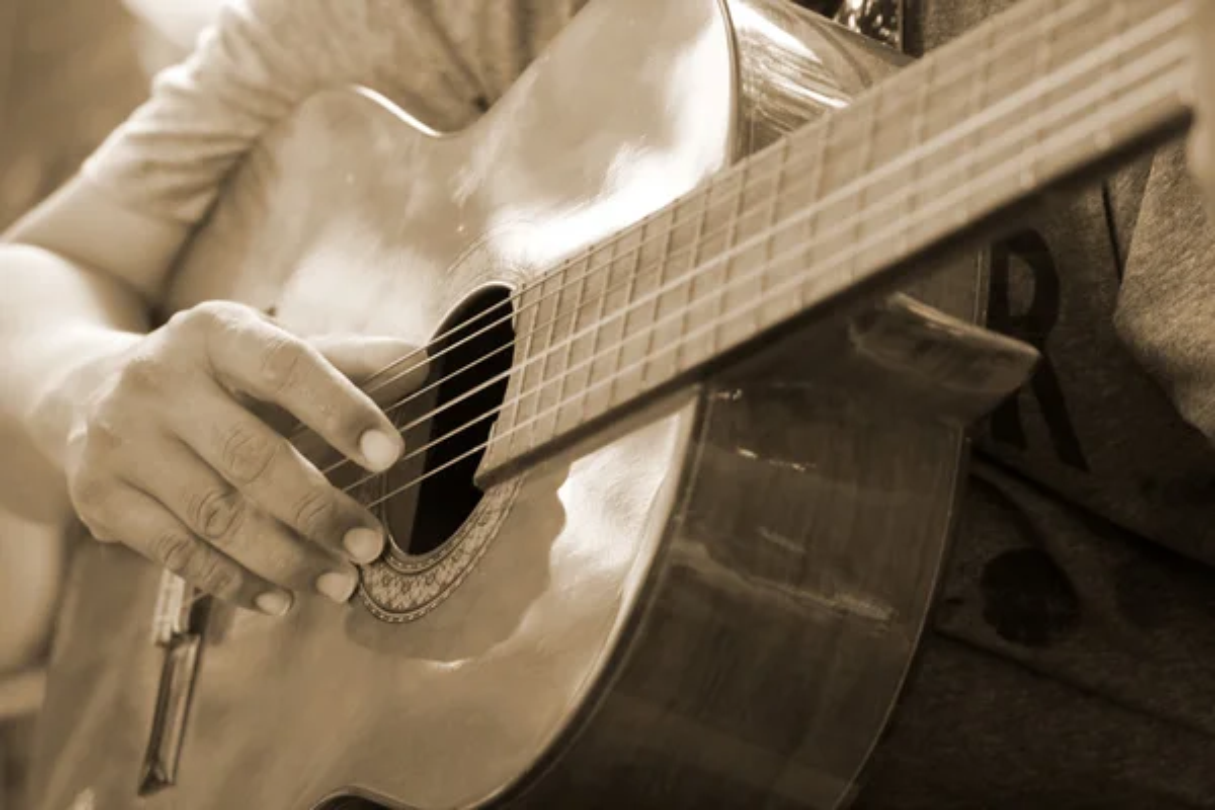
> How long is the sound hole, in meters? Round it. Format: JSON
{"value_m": 0.08}
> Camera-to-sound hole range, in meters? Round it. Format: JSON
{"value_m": 0.63}
